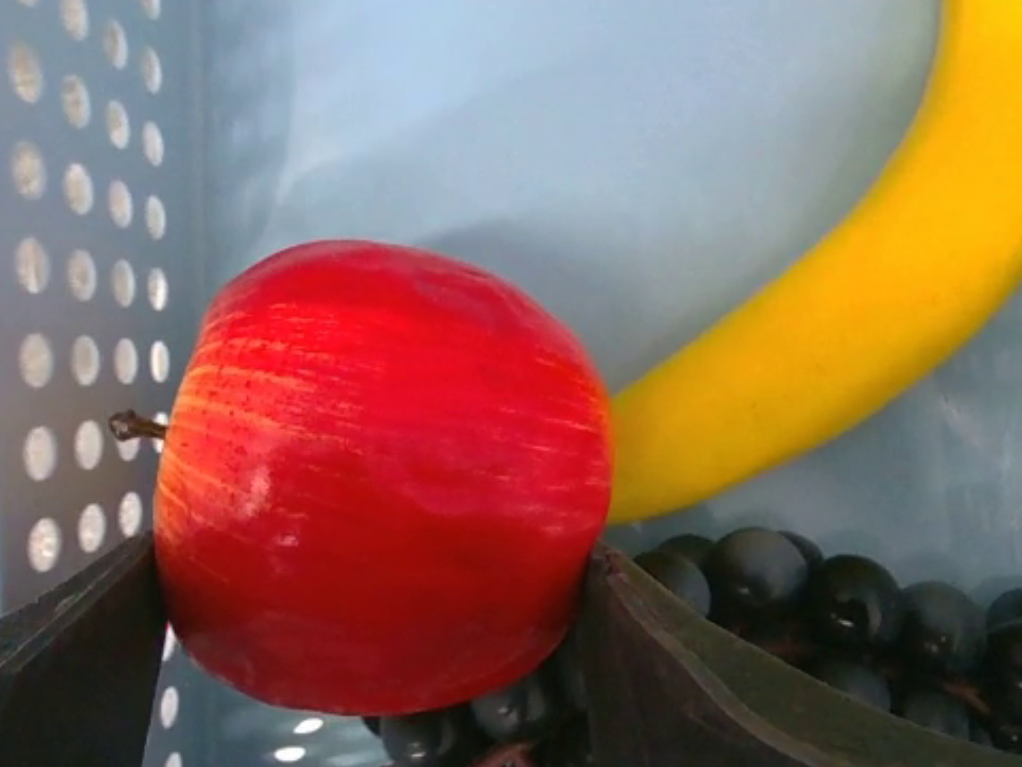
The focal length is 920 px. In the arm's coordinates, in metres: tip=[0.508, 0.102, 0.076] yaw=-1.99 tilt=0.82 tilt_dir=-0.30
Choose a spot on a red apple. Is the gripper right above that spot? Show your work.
Red apple: pixel (381, 500)
Spot straight below the gripper: (372, 559)
Offset right in the image ≈ 0.006 m
Offset up in the image ≈ 0.013 m
Image right, in the arm's axes = (cos(yaw), sin(yaw)) = (cos(-1.99), sin(-1.99)) = (-0.407, -0.913)
Image up, in the arm's axes = (-sin(yaw), cos(yaw)) = (0.913, -0.407)
Move = offset right × image right + offset up × image up = 0.006 × (-0.407, -0.913) + 0.013 × (0.913, -0.407) = (0.009, -0.011) m
New position = tip + move = (0.508, 0.102) + (0.009, -0.011) = (0.517, 0.091) m
Distance to move = √(0.009² + (-0.011)²) = 0.014 m
Lined up (within 0.02 m)? 0.014 < 0.02, so yes
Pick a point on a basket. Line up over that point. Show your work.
Basket: pixel (606, 113)
Spot straight below the gripper: (372, 559)
Offset right in the image ≈ 0.041 m
Offset up in the image ≈ 0.086 m
Image right, in the arm's axes = (cos(yaw), sin(yaw)) = (cos(-1.99), sin(-1.99)) = (-0.407, -0.913)
Image up, in the arm's axes = (-sin(yaw), cos(yaw)) = (0.913, -0.407)
Move = offset right × image right + offset up × image up = 0.041 × (-0.407, -0.913) + 0.086 × (0.913, -0.407) = (0.062, -0.072) m
New position = tip + move = (0.508, 0.102) + (0.062, -0.072) = (0.570, 0.030) m
Distance to move = √(0.062² + (-0.072)²) = 0.095 m
Lined up before the move (within 0.02 m)? 0.095 ≥ 0.02, so no
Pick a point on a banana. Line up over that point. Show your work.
Banana: pixel (882, 300)
Spot straight below the gripper: (372, 559)
Offset right in the image ≈ 0.089 m
Offset up in the image ≈ 0.043 m
Image right, in the arm's axes = (cos(yaw), sin(yaw)) = (cos(-1.99), sin(-1.99)) = (-0.407, -0.913)
Image up, in the arm's axes = (-sin(yaw), cos(yaw)) = (0.913, -0.407)
Move = offset right × image right + offset up × image up = 0.089 × (-0.407, -0.913) + 0.043 × (0.913, -0.407) = (0.003, -0.099) m
New position = tip + move = (0.508, 0.102) + (0.003, -0.099) = (0.511, 0.003) m
Distance to move = √(0.003² + (-0.099)²) = 0.099 m
Lined up before the move (within 0.02 m)? 0.099 ≥ 0.02, so no
